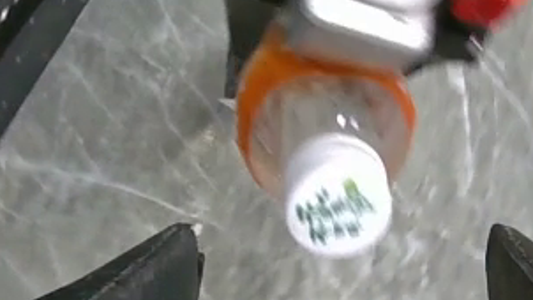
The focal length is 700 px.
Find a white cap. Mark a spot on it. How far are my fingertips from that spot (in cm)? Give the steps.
Where the fingertips would meet: at (339, 242), depth ≈ 14.9 cm
White cap: at (337, 182), depth ≈ 18.7 cm
Forward = object depth - fingertip depth = 18.7 - 14.9 = 3.8 cm
Right of the fingertips ≈ -0.2 cm
Down from the fingertips ≈ -1.1 cm
Straight-line distance = sqrt(forward^2 + right^2 + down^2) = sqrt(3.8^2 + (-0.2)^2 + (-1.1)^2) = 4.0 cm
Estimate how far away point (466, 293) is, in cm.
56.2
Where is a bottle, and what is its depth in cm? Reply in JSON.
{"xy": [325, 129], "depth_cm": 20.7}
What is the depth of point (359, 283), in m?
0.522
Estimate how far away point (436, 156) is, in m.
0.551
